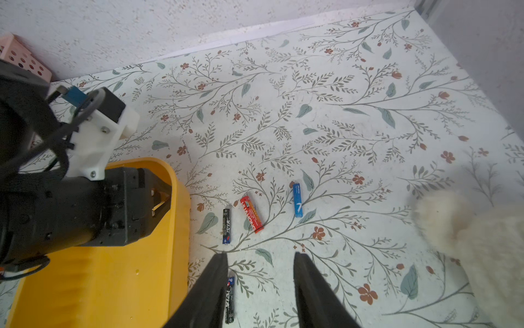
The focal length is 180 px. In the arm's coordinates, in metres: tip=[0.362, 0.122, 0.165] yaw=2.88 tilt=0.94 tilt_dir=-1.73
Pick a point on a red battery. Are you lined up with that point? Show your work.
Red battery: pixel (248, 206)
Where the gripper would land if lowered vertically: (277, 262)
Offset right in the image ≈ -0.036 m
Offset up in the image ≈ 0.063 m
Image right, in the arm's axes = (cos(yaw), sin(yaw)) = (cos(2.88), sin(2.88)) = (-0.966, 0.259)
Image up, in the arm's axes = (-sin(yaw), cos(yaw)) = (-0.259, -0.966)
Move = offset right · image right + offset up · image up = -0.036 · (-0.966, 0.259) + 0.063 · (-0.259, -0.966) = (0.018, -0.070) m
New position = tip + move = (0.362, 0.122) + (0.018, -0.070) = (0.380, 0.052) m
Length of the move = √(0.018² + (-0.070)²) = 0.072 m
Lined up (within 0.02 m)? 0.072 ≥ 0.02, so no
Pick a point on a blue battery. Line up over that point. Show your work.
Blue battery: pixel (297, 198)
Where the gripper would land if lowered vertically: (277, 262)
Offset right in the image ≈ 0.031 m
Offset up in the image ≈ 0.071 m
Image right, in the arm's axes = (cos(yaw), sin(yaw)) = (cos(2.88), sin(2.88)) = (-0.966, 0.259)
Image up, in the arm's axes = (-sin(yaw), cos(yaw)) = (-0.259, -0.966)
Move = offset right · image right + offset up · image up = 0.031 · (-0.966, 0.259) + 0.071 · (-0.259, -0.966) = (-0.048, -0.061) m
New position = tip + move = (0.362, 0.122) + (-0.048, -0.061) = (0.314, 0.061) m
Length of the move = √((-0.048)² + (-0.061)²) = 0.078 m
Lined up before moving (within 0.02 m)? 0.078 ≥ 0.02, so no
